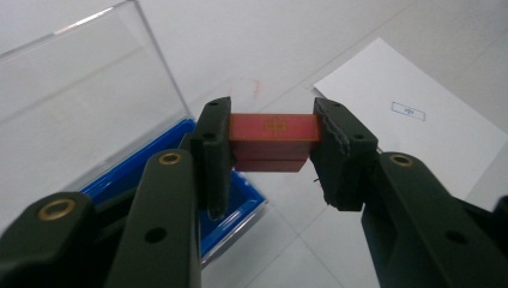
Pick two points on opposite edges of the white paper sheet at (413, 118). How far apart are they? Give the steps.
Actual span ~ 14.8 cm
Opposite edges: (343, 65), (483, 172)
Apparent span = sqrt((483 - 343)**2 + (172 - 65)**2) = 176 px
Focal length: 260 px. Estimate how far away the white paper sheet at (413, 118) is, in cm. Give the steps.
Distance from the camera = focal length * actual span / apparent span = 260 * 14.8 / 176 = 21.9 cm
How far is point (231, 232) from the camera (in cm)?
16.4
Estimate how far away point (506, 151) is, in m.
0.224
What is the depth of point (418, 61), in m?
0.261
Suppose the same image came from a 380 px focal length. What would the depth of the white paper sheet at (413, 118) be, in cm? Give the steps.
Distance from the camera = focal length * actual span / apparent span = 380 * 14.8 / 176 = 32.0 cm
